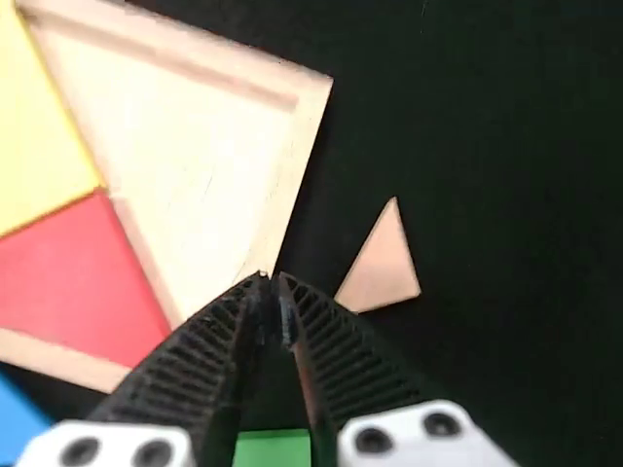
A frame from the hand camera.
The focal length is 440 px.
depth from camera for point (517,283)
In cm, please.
17.0 centimetres
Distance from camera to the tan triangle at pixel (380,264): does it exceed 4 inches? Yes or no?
yes
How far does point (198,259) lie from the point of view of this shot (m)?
0.160 metres
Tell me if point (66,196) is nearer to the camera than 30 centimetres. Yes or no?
yes
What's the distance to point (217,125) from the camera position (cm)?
16.5 centimetres
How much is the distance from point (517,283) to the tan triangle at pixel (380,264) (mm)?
55 millimetres
